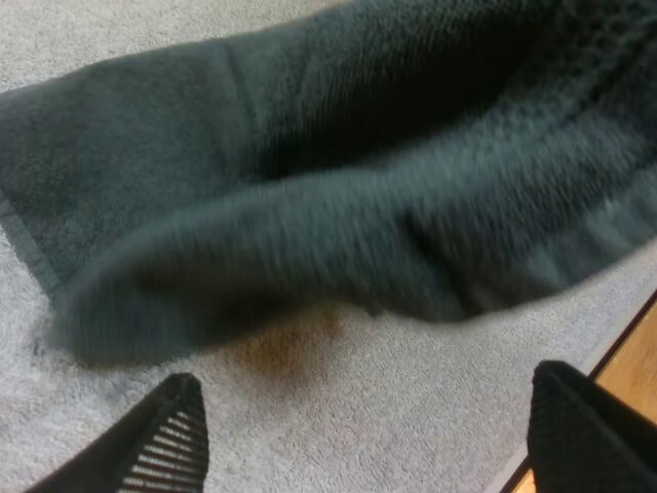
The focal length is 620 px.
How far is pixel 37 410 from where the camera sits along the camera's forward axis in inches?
10.15

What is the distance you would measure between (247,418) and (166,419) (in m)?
0.213

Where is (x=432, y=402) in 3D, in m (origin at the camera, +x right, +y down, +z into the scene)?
(0.050, 0.080, 0.348)

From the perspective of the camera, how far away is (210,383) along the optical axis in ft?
0.970

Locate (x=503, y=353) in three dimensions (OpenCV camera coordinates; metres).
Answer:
(0.099, 0.059, 0.388)

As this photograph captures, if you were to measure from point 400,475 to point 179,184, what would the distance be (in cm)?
18.2

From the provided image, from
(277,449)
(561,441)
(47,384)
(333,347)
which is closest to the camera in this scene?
(561,441)

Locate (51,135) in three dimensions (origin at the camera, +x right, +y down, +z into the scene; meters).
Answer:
(-0.135, -0.057, 0.292)

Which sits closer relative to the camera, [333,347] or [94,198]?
[94,198]

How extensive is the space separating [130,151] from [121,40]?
0.100 m

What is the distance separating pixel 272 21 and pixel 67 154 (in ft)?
0.644

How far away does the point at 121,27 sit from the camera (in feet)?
1.205

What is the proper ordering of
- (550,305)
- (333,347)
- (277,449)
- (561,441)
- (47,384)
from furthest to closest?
1. (550,305)
2. (333,347)
3. (277,449)
4. (47,384)
5. (561,441)

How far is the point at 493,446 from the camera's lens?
35.4 cm

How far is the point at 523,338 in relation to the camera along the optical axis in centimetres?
40.2

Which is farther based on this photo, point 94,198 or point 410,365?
point 410,365

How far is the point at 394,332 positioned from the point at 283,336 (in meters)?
0.069

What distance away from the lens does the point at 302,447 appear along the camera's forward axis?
0.302 metres

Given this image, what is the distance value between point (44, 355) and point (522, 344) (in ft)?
0.900

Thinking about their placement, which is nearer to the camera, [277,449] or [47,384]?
[47,384]

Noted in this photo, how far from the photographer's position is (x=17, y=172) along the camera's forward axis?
28.2cm

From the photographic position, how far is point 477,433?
35.3 centimetres

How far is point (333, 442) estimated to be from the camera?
31.1cm
